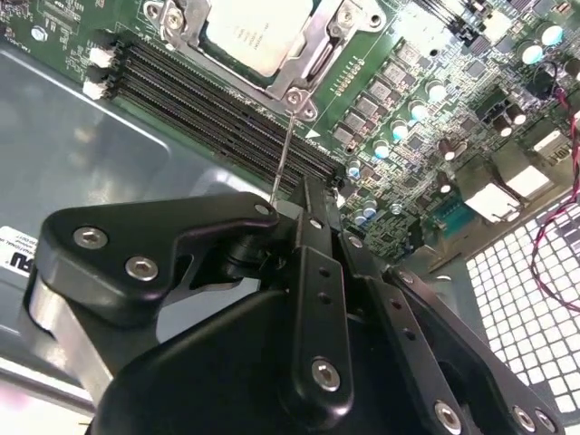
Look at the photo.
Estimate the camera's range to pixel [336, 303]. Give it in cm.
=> around 8.2 centimeters
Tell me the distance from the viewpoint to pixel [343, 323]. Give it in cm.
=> around 7.7 centimeters
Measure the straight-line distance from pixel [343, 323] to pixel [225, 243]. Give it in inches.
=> around 1.7 inches
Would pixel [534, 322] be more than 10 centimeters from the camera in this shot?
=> yes
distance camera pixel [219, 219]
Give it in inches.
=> around 3.8 inches
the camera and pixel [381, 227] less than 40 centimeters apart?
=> yes
